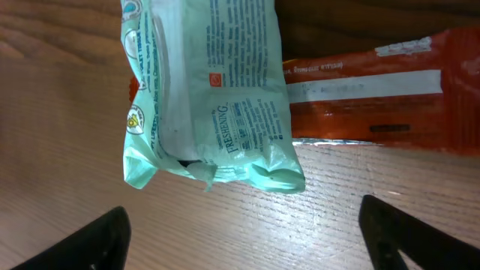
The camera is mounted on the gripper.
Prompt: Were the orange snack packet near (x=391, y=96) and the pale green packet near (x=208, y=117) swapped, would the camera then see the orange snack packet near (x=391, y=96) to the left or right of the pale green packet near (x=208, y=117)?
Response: left

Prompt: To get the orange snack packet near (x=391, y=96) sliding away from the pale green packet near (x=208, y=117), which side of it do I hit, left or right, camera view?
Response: left

